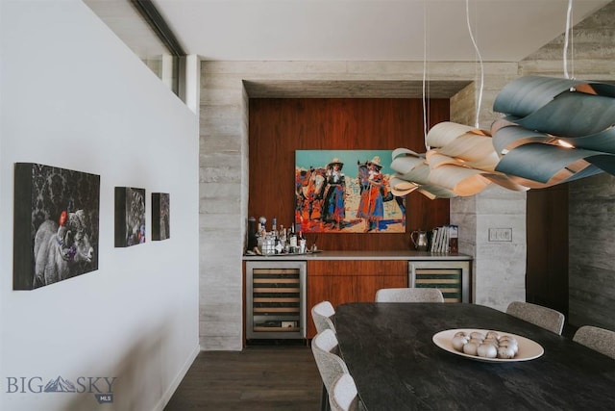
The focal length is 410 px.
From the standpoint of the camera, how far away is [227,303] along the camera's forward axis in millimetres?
4164

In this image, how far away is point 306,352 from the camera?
13.5 feet

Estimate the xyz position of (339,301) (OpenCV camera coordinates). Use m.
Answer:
(0.33, 0.99, 4.25)

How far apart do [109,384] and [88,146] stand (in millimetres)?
1180

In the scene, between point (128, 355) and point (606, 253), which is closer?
point (128, 355)

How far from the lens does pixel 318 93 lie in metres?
4.72

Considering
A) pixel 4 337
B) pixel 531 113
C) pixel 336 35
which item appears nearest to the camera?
pixel 531 113

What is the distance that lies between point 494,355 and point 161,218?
216 cm

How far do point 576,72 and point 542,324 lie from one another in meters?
2.99

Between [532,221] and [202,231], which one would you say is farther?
[532,221]

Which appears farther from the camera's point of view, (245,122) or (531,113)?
(245,122)

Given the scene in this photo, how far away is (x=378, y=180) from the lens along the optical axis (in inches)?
191

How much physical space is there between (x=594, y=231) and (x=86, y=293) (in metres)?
5.16

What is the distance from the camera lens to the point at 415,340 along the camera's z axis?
210 centimetres

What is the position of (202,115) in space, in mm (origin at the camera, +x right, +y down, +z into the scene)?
(-1081, -928, 4219)

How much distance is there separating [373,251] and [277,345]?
4.92 feet

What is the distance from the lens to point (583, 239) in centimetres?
489

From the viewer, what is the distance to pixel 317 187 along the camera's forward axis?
15.9ft

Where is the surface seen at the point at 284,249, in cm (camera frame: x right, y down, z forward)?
(-25, 48, 449)

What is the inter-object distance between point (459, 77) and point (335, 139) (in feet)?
4.92

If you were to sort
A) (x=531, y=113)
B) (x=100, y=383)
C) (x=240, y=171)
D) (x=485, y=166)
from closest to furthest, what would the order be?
(x=531, y=113) → (x=485, y=166) → (x=100, y=383) → (x=240, y=171)

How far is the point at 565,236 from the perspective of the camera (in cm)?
527

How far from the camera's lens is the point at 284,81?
425 centimetres
